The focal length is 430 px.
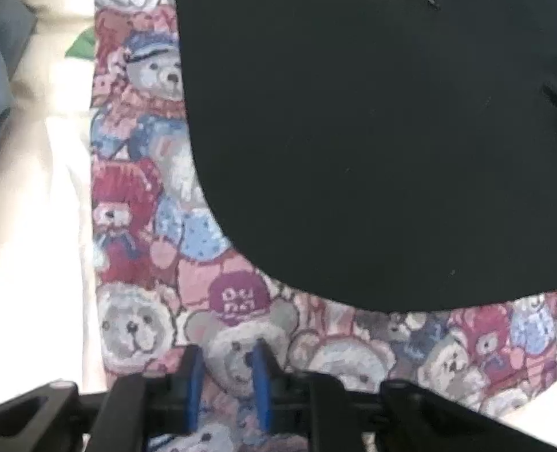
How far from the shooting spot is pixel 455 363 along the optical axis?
209mm

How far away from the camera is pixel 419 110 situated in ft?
0.794

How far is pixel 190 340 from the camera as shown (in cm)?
18.2

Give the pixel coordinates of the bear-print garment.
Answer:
(138,172)

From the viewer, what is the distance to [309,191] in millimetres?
212

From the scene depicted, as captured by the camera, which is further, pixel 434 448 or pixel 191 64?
pixel 191 64

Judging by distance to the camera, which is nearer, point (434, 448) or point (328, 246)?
point (434, 448)

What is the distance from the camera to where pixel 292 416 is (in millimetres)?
97

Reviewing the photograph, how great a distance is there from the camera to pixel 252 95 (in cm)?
21.7

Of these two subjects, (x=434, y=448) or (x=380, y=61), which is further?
(x=380, y=61)

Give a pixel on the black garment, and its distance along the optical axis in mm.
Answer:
(390, 110), 236 mm

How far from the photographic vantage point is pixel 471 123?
25.2cm

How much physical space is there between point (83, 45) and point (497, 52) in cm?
29.3

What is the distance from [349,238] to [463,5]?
229 mm

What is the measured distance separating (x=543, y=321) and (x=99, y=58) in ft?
1.001

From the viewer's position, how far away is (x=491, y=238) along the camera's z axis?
235 millimetres

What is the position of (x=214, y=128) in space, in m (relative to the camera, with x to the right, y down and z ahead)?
(-0.031, -0.049, 0.208)

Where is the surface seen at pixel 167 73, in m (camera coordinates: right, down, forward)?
(-0.056, -0.081, 0.207)
